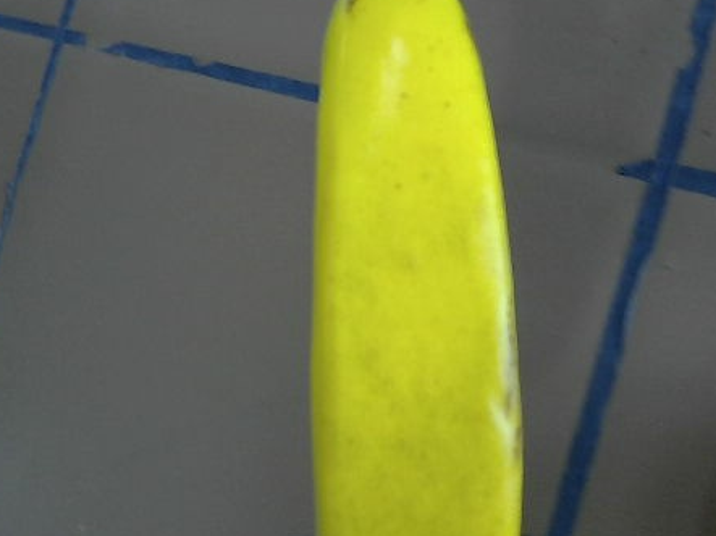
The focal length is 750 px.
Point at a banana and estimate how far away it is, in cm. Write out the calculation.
Position in the image: (416, 420)
Edge pixels: (315, 254), (508, 254)
Size in pixels = 508 - 315 = 193 px
Physical size ≈ 3.4 cm
Depth = focal length × physical size / size in pixels = 750 × 3.4 / 193 = 13.2 cm
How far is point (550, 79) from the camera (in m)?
0.346
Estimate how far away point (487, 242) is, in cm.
13.0
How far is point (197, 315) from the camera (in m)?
0.426
